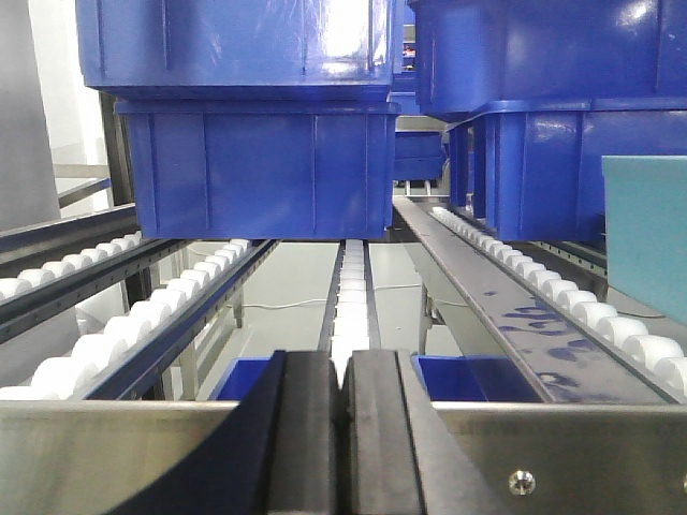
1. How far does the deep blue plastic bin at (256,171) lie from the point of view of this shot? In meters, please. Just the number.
0.644
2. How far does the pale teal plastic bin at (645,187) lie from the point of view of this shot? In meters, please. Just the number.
0.366
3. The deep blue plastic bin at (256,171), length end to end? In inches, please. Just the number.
12.3
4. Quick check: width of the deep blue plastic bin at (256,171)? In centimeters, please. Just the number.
16.2
